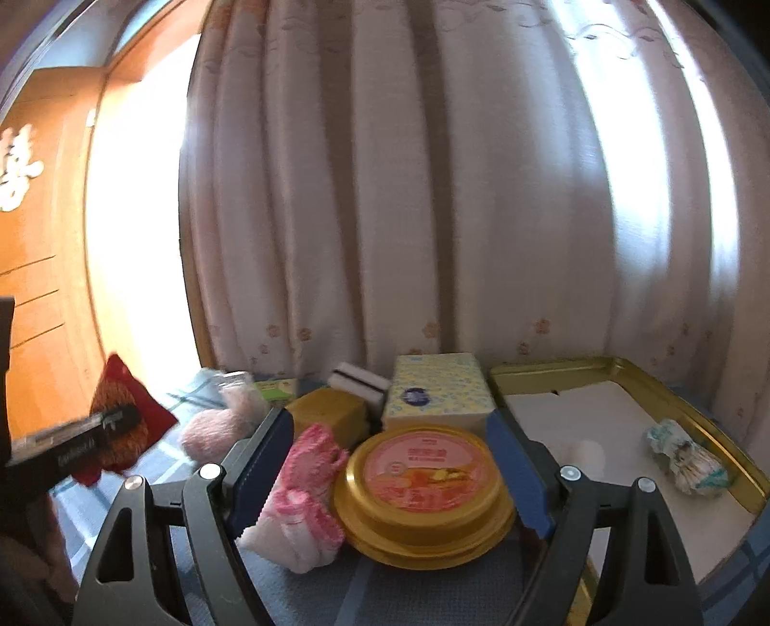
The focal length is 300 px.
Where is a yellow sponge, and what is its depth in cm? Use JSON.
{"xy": [332, 413], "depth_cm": 24.7}
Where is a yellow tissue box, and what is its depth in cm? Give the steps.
Location: (438, 393)
Opposite edges: (388, 388), (491, 395)
Apparent size = sqrt((491 - 388)^2 + (395 - 388)^2) = 103 px
Actual size: about 9.3 cm
Depth = focal length * actual size / apparent size = 300 * 9.3 / 103 = 27.1 cm
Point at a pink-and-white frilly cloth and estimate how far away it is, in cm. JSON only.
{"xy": [302, 501], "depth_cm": 14.0}
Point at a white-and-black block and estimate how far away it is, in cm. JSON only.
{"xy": [358, 378], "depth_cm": 28.0}
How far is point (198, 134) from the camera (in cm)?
27.1
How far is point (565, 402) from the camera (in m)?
0.28
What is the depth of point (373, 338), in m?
0.36
